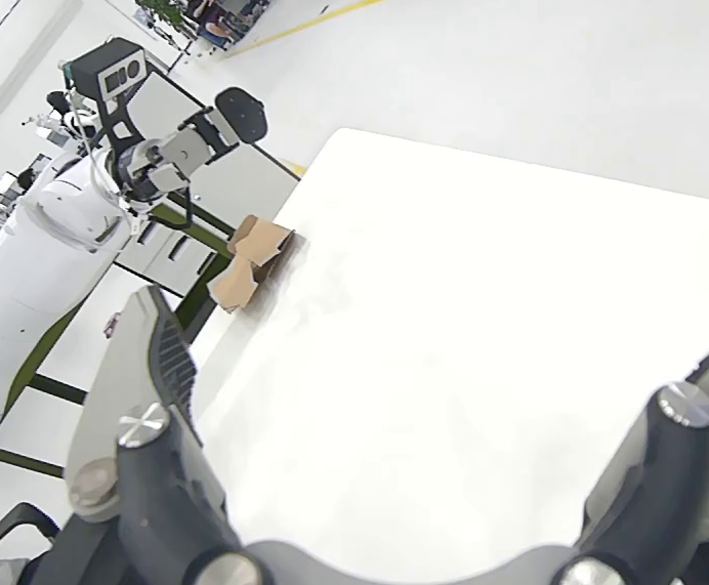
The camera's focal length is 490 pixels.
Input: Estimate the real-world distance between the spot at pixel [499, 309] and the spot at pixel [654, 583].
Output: ~34.1 centimetres
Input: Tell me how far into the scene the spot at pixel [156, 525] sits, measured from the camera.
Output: ~7.1 centimetres
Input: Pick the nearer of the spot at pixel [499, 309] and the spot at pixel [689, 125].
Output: The spot at pixel [499, 309]
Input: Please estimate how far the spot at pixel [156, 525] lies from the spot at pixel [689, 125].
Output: ~130.1 centimetres
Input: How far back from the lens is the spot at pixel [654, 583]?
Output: ~5.7 centimetres
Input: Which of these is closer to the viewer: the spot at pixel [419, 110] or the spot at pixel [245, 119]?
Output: The spot at pixel [245, 119]
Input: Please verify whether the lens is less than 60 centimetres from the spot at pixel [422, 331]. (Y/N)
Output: Y
